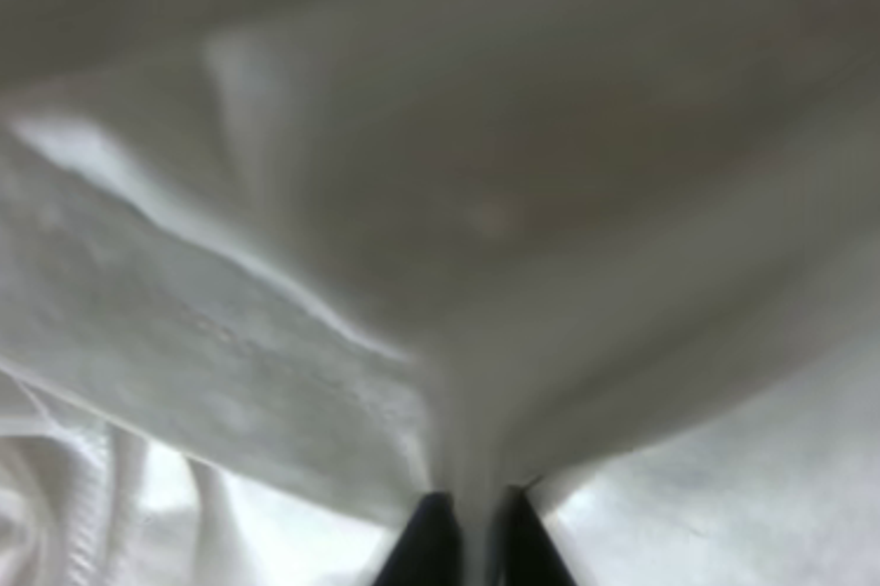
Q: Aligning with the white cloth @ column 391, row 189. Lateral correction? Vertical correction?
A: Needs 1.3 cm to the left and 3.3 cm up to point at the white cloth.
Q: Looking down the gripper's axis, how far ahead of the tips is the white cloth?
A: Close to 4.0 cm.
